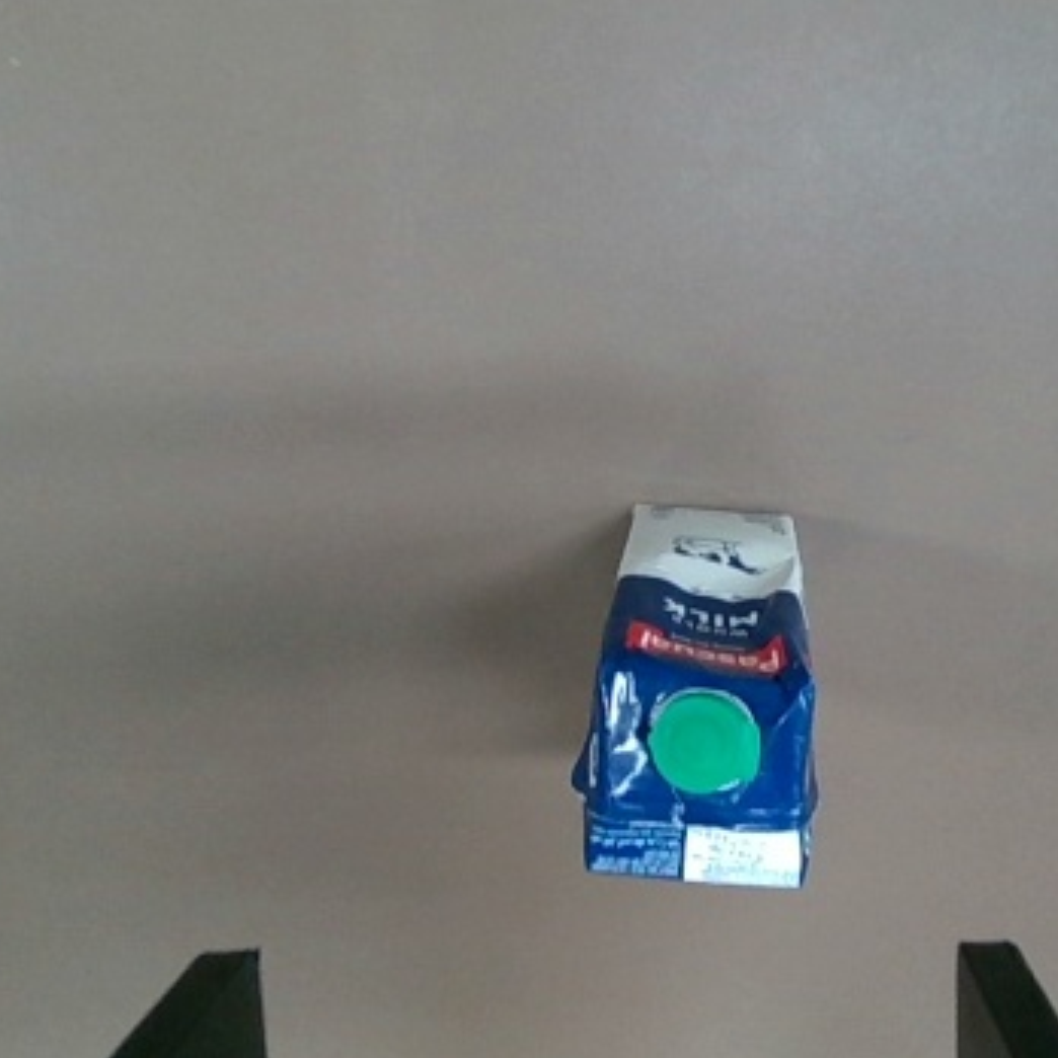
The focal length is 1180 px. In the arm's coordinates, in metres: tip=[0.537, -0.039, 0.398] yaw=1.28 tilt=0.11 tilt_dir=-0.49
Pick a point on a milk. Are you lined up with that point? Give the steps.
Milk: at (700, 740)
Going straight down, the gripper lands at: (675, 474)
Error right in the image: about 0.011 m
Error up in the image: about -0.048 m
Image right, in the arm's axes = (cos(yaw), sin(yaw)) = (cos(1.28), sin(1.28)) = (0.287, 0.958)
Image up, in the arm's axes = (-sin(yaw), cos(yaw)) = (-0.958, 0.287)
Move = error right * image right + error up * image up = 0.011 * (0.287, 0.958) + (-0.048) * (-0.958, 0.287) = (0.049, -0.003) m
Goal = tip + move = (0.537, -0.039) + (0.049, -0.003) = (0.586, -0.042) m
Distance to move = sqrt(0.049^2 + (-0.003)^2) = 0.049 m
Lined up (within 0.02 m)? 0.049 >= 0.02, so no
